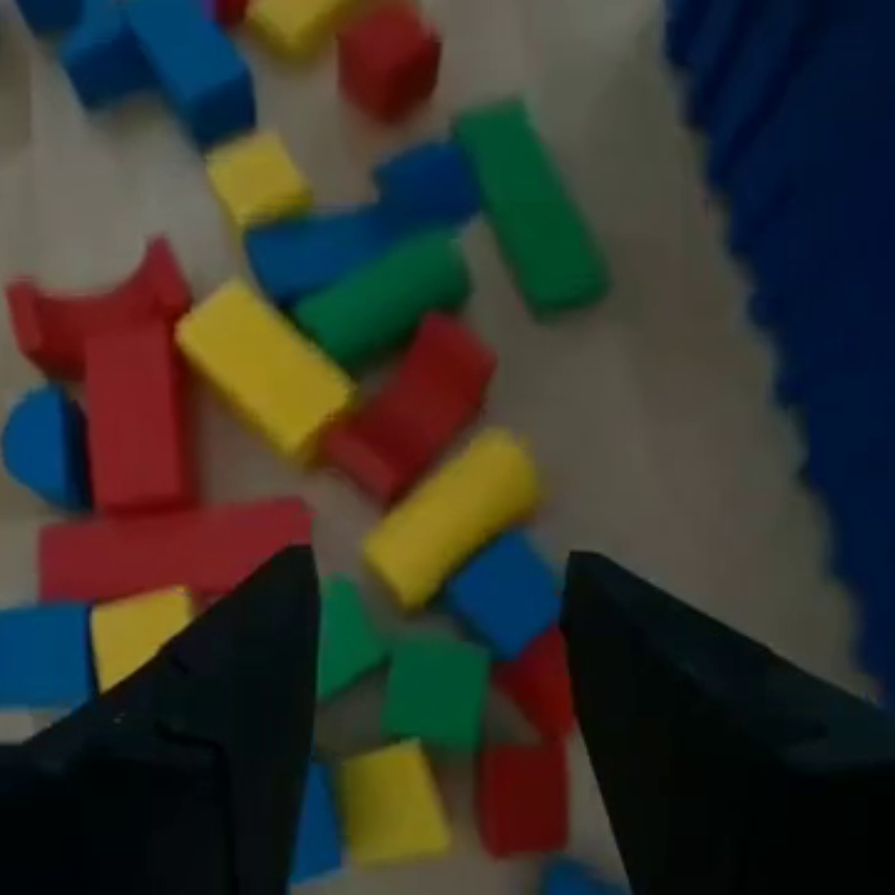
Q: What does the green block @ <553, 252> measure across?
Options: 20 mm | 31 mm
A: 31 mm
Q: From the camera's point of view, which is nearer: the blue block @ <43, 679> or the green block @ <553, 252>?
Options: the blue block | the green block
A: the blue block
